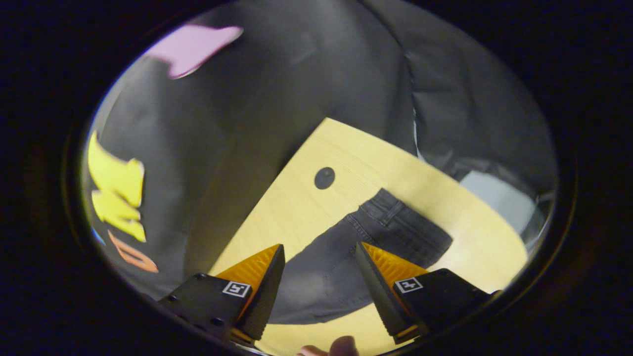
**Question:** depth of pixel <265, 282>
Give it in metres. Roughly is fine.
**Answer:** About 0.08 m.

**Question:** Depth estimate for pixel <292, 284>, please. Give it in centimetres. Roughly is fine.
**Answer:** About 29 cm.

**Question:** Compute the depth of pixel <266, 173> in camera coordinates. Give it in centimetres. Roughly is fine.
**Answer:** About 43 cm.

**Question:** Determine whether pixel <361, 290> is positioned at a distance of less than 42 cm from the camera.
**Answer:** Yes.

